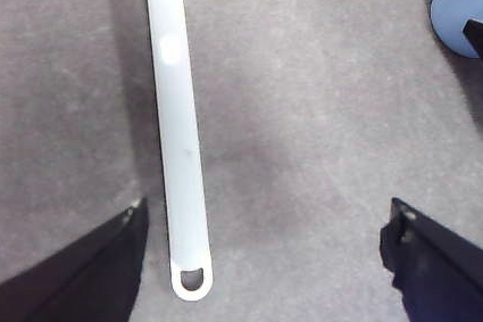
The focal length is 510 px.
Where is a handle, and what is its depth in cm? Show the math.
Position in the image: (190, 259)
Endpoints: (161, 137), (197, 134)
Span in pixels = sqrt((197 - 161)**2 + (137 - 134)**2) = 36 px
Actual span ~ 1.8 cm
Distance from the camera = focal length * actual span / span in pixels = 510 * 1.8 / 36 = 25.5 cm
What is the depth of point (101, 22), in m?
0.283
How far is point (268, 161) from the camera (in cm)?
28.4
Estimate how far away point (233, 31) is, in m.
0.307
